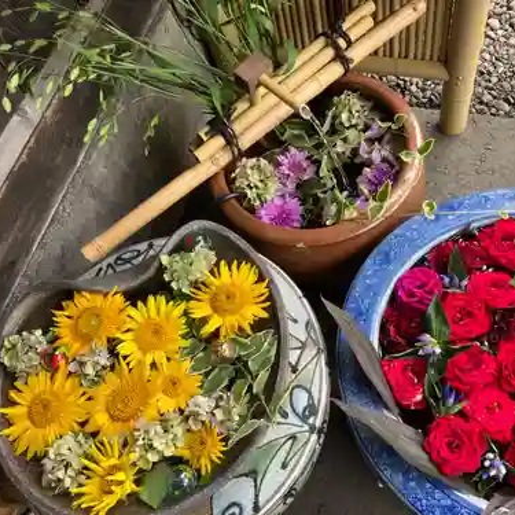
Between the terracotta flower pot at 345,232 and the dried hydrangea head at 65,462, what's closest to the camera?
the dried hydrangea head
Is the bamboo pole at 272,99 small enough across to fit a 0.05 metres opening?
yes
check: width of the hydrangea blossom at 256,180 < 0.1 metres?
yes
camera to the hydrangea blossom at 256,180 distance pls
roughly 1.4 metres
Depth reading at the bamboo pole at 272,99?
roughly 1.4 metres
